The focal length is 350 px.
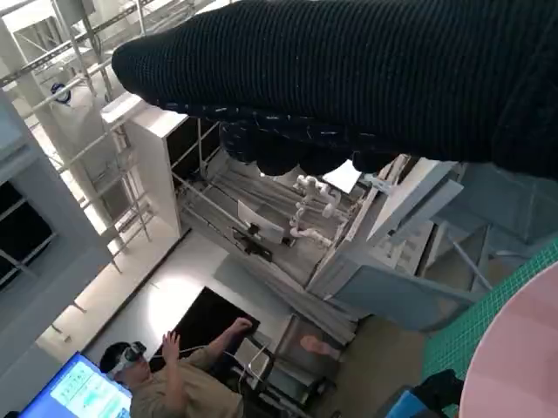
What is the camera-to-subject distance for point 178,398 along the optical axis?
134.1 cm

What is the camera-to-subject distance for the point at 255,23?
73mm

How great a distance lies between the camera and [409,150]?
7.0 cm

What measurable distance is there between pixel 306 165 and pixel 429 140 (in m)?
0.073

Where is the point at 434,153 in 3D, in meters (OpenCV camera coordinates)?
(0.030, -0.010, 0.067)

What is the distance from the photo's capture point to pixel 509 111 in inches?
2.23

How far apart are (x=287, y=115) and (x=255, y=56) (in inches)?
0.54

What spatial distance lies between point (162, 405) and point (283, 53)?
5.099ft

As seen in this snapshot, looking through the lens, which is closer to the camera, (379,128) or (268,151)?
(379,128)

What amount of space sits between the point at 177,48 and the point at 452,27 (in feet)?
0.189

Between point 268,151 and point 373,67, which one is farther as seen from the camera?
point 268,151

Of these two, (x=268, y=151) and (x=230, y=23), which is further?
(x=268, y=151)

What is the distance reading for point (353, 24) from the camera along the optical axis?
6.6cm

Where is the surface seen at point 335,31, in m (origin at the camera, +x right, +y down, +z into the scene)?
(0.011, -0.034, 0.067)

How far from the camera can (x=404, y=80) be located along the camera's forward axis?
64 mm

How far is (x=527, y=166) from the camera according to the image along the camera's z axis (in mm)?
60

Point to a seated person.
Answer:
(166,383)

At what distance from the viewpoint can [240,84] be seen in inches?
3.01
